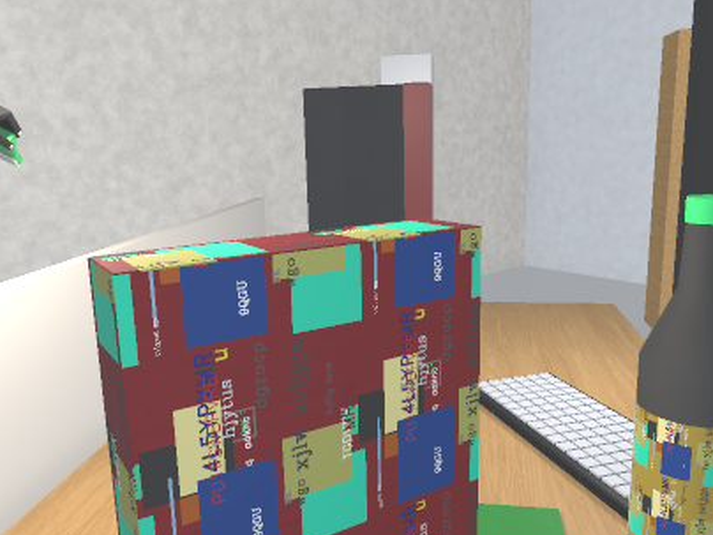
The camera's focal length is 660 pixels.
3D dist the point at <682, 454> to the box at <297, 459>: 286 mm.
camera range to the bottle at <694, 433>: 455 mm.
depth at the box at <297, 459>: 333 mm.
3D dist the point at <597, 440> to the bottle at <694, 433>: 284 mm.
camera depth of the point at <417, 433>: 374 mm.
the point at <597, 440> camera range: 727 mm.
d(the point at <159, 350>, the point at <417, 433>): 160 mm.
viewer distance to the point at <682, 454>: 462 mm.
